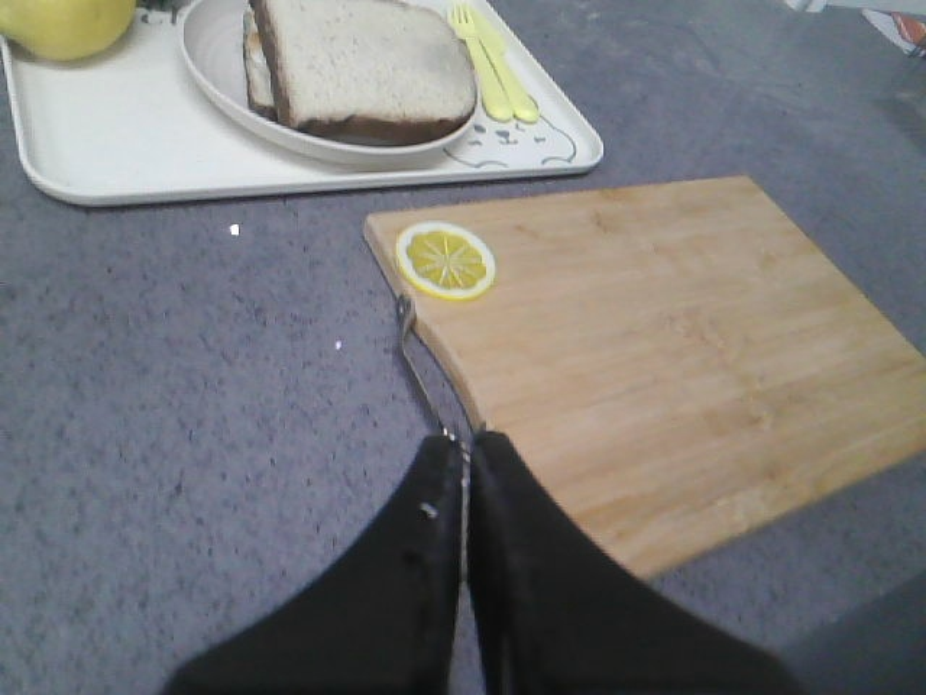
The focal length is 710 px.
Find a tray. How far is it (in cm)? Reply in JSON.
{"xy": [117, 129], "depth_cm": 40.8}
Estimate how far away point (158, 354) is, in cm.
32.5
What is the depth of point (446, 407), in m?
0.341
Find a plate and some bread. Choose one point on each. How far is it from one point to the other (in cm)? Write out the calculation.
Plate: at (210, 25), depth ~ 50.6 cm
Bread: at (362, 68), depth ~ 44.2 cm
Gap across the image ~ 12.7 cm
Depth gap = 50.6 - 44.2 = 6.4 cm
Distance = sqrt(gap across the image**2 + depth gap**2) = sqrt(12.7**2 + 6.4**2) = 14.2 cm
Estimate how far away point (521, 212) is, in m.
0.448
